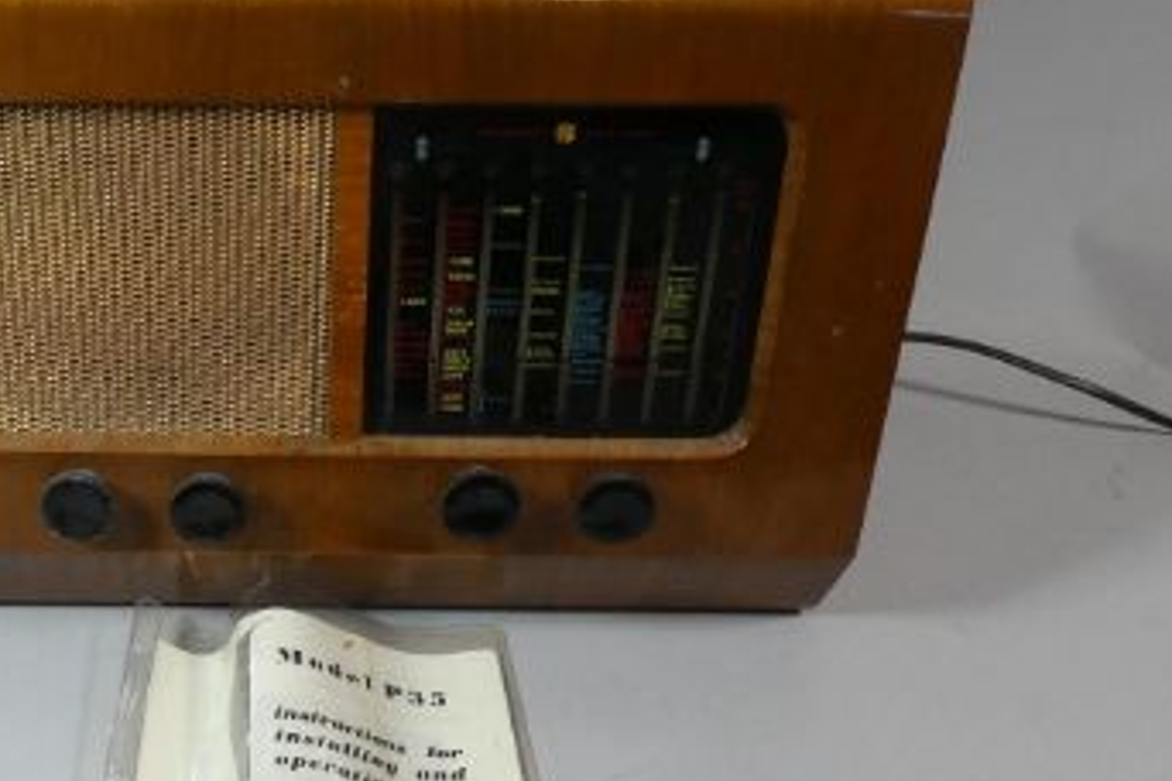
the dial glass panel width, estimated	7.0 inches
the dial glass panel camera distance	44.7 inches
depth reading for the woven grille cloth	44.7 inches
